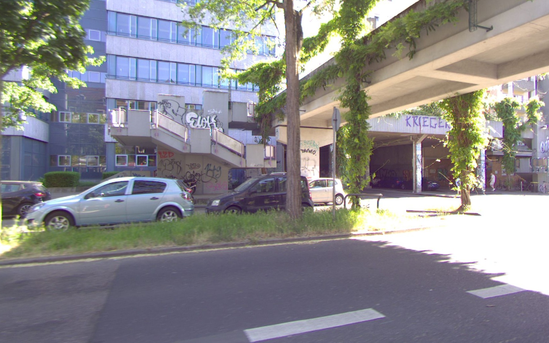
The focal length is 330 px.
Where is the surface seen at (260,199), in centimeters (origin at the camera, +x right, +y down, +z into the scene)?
(-42, 81, 1001)

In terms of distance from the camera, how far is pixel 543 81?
46293 mm

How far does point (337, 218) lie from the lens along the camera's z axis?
858 centimetres

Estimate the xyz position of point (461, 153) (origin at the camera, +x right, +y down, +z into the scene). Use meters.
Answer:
(7.54, -0.71, 12.91)

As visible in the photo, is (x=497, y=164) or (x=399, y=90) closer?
(x=399, y=90)

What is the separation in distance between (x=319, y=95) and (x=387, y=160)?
30.1 meters

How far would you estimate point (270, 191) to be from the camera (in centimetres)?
1031

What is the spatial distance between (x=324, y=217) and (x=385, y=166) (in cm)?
3734

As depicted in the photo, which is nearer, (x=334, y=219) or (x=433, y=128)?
(x=334, y=219)

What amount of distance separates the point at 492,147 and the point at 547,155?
6198 millimetres

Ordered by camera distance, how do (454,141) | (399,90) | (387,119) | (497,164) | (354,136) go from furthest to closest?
(497,164)
(387,119)
(399,90)
(454,141)
(354,136)

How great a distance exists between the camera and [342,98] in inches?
463

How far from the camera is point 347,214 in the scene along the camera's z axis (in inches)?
356

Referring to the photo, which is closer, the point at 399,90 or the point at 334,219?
the point at 334,219

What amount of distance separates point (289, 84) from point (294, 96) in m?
0.32

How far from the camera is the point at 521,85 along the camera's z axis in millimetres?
41480

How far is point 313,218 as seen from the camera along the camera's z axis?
8.50m

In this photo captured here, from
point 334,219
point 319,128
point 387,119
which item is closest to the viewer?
point 334,219

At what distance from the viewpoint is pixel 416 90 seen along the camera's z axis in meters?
14.6

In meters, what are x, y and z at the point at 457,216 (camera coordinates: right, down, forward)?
(6.17, 1.45, 10.84)

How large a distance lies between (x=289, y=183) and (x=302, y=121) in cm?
1401

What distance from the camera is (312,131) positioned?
22.3 metres

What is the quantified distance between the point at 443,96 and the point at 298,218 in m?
10.2
